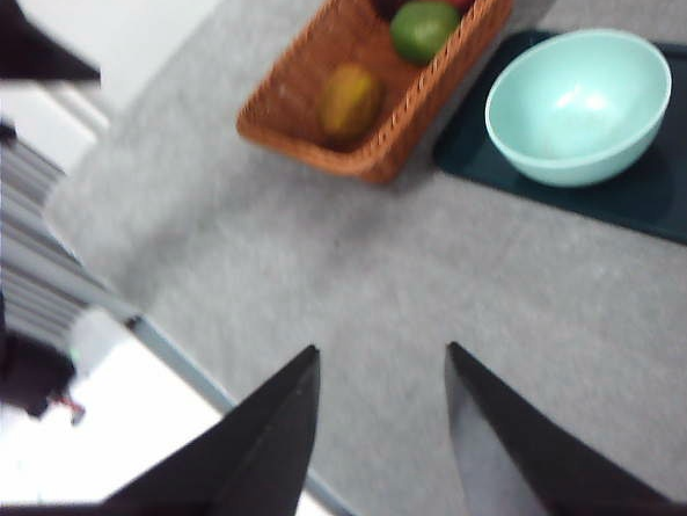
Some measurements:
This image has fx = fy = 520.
Tell me whether the jaws would still fall short of the teal bowl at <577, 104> once pushed 0.4 metres along their axis. No.
Relative to my fingertips, how far to the side is the teal bowl? Answer in a sentence. It's 0.155 metres right.
Relative to where the hand is now, is the green fruit at <423, 23> left or right? Tell me briefly. From what I can see, right.
how far left-right is the dark rectangular plate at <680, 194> relative to the hand
Tell me briefly. 0.199 metres right, more or less.
To aim the TCP right at the teal bowl, is that up or down in the image? Answer in a sentence. Nudge it up.
How far in front of the end effector tip, along its axis, is the dark rectangular plate? Tell me briefly. Looks like 0.231 metres.
Report the green fruit at <423, 23>'s offset above or below the gripper's aim line in the end effector's frame. Tell me briefly. Roughly 0.080 metres up.
